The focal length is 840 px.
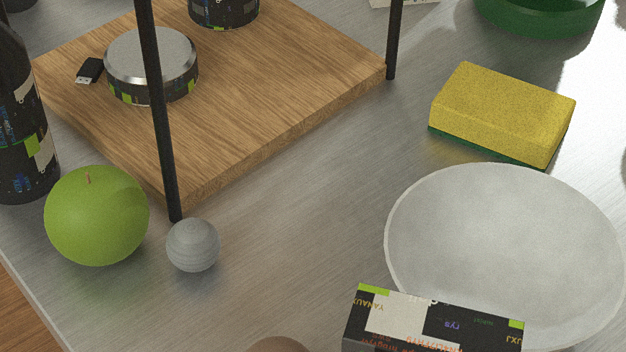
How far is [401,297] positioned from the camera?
455mm

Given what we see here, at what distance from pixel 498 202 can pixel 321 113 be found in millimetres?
190

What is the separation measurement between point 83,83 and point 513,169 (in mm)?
399

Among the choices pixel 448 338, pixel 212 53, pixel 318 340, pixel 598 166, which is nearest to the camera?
pixel 448 338

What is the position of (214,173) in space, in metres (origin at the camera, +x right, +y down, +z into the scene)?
(-0.083, -0.002, 0.715)

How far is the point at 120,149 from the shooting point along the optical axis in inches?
28.90

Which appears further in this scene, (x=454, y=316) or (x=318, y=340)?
(x=318, y=340)

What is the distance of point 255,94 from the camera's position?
787mm

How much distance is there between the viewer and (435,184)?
669 mm

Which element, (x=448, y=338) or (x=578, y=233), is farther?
(x=578, y=233)

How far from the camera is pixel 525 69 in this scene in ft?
2.782

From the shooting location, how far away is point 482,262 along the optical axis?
672 mm

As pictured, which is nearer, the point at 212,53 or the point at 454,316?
the point at 454,316

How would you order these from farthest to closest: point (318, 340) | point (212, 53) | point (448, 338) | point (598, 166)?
point (212, 53), point (598, 166), point (318, 340), point (448, 338)

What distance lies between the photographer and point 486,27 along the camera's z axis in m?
0.896

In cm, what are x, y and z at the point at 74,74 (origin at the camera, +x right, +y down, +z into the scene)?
(-22.8, -9.7, 80.3)

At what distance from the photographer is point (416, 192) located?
2.163ft

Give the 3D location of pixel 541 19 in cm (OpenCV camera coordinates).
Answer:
(23.4, -16.0, 85.9)

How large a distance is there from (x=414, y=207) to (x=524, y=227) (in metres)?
0.094

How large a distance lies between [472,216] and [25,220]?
369mm

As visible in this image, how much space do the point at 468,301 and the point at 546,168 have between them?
171 mm

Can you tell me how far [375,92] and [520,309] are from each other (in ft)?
0.895

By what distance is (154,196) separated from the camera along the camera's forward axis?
716 millimetres
